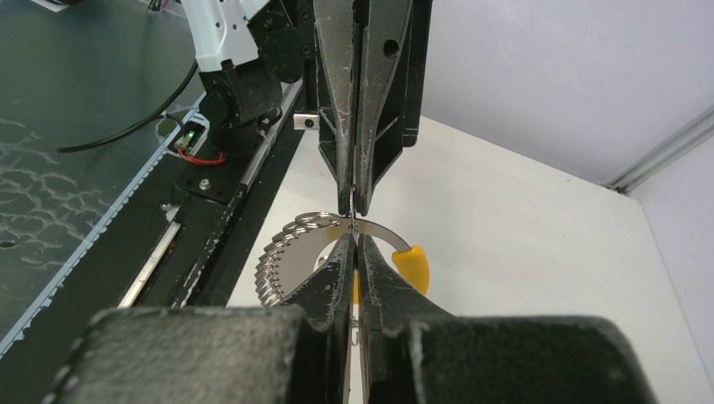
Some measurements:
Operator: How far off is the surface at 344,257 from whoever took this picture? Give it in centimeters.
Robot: 11.7
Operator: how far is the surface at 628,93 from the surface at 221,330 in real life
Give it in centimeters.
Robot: 84.1
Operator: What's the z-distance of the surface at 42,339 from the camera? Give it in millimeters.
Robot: 330
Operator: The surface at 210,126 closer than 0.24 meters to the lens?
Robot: no
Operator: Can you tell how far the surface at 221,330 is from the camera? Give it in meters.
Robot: 0.032
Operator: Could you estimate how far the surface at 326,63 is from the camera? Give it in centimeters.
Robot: 17.4
